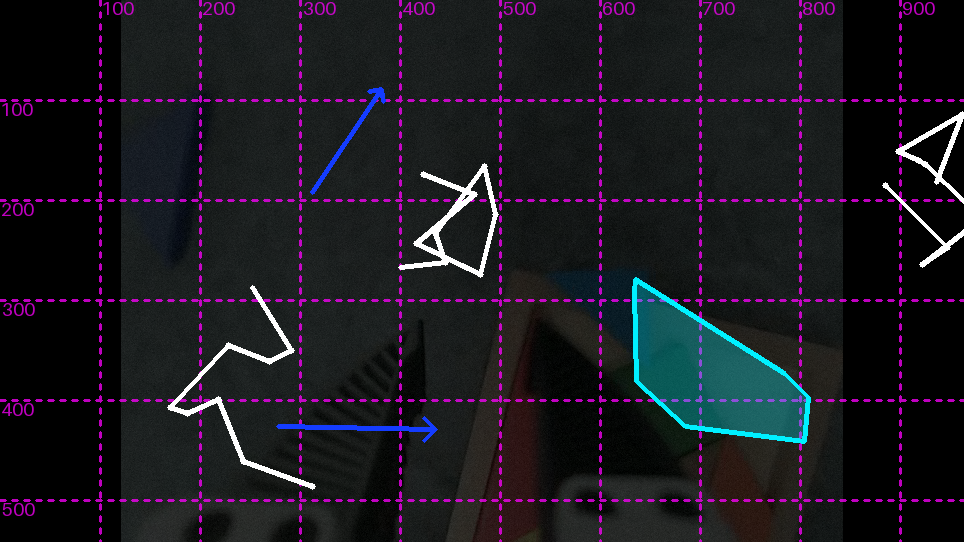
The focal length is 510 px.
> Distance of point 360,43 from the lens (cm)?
19.4
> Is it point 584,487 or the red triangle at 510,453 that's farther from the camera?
red triangle at 510,453
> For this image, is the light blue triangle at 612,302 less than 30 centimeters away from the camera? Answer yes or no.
Yes.
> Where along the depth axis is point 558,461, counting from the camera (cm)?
8.3
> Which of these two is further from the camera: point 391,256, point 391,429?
point 391,256
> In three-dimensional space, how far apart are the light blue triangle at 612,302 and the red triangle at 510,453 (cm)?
6.8
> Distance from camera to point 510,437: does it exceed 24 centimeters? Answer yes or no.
No.
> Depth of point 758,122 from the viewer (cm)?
18.9
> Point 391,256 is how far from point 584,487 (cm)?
13.7
